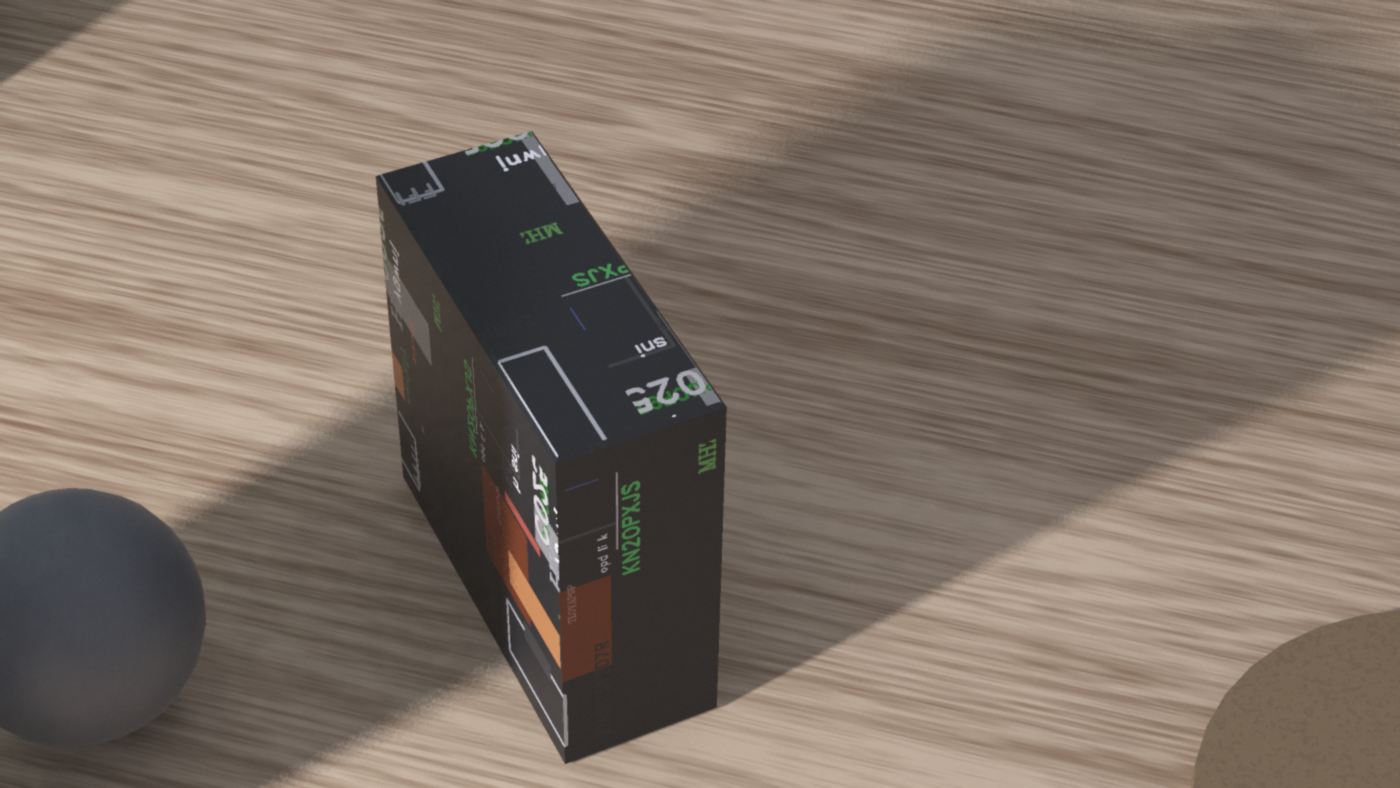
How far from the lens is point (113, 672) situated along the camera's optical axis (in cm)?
41.1

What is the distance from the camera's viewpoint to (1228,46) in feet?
1.911

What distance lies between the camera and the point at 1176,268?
0.528 m

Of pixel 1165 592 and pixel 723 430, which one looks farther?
pixel 1165 592

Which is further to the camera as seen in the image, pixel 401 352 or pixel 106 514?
pixel 401 352

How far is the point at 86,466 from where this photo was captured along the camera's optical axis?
48.3cm

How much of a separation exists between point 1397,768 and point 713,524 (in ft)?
0.407

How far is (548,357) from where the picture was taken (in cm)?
39.8

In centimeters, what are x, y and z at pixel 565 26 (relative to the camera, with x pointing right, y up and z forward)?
(-3.0, 8.3, 58.4)

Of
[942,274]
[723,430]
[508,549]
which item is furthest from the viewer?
[942,274]

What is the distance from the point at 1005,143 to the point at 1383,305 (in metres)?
0.088

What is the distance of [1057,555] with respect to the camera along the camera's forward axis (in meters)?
0.470

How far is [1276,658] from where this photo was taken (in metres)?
0.449

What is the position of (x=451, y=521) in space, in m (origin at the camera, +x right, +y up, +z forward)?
(-0.044, -0.023, 0.456)

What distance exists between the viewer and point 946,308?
1.699 ft

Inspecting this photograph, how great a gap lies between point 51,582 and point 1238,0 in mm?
318

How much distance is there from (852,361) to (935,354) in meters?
0.017
